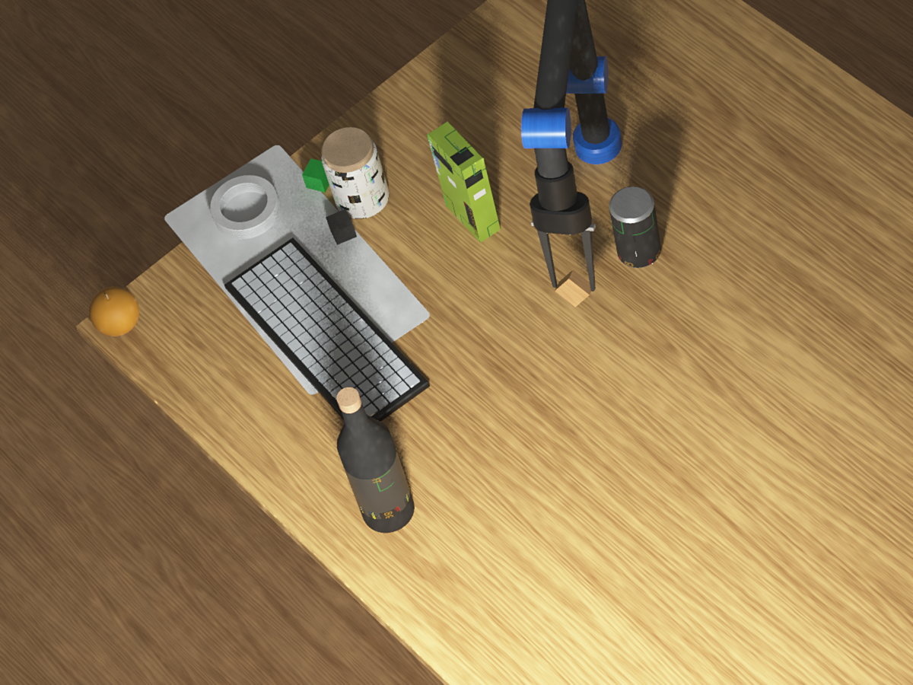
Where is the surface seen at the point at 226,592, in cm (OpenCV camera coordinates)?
(-41.7, 45.3, 450.9)

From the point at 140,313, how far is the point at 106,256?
1.21 meters

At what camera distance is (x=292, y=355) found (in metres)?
3.70

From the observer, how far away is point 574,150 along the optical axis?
384.7 cm

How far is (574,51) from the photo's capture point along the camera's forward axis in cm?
361.1

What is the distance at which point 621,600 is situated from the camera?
3.40m

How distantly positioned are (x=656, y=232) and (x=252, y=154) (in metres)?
1.59

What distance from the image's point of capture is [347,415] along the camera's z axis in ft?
10.85

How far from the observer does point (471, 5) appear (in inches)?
204.72

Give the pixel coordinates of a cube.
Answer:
[341, 227]

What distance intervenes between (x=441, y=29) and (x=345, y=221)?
4.797ft

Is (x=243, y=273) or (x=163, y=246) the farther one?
(x=163, y=246)

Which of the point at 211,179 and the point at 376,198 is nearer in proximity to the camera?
the point at 376,198

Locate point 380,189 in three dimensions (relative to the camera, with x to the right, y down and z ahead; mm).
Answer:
(-117, -233, 3802)

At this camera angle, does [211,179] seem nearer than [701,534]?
No

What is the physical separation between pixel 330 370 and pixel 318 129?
1.49 metres

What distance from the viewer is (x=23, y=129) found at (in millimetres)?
5205

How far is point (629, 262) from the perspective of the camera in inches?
145.38
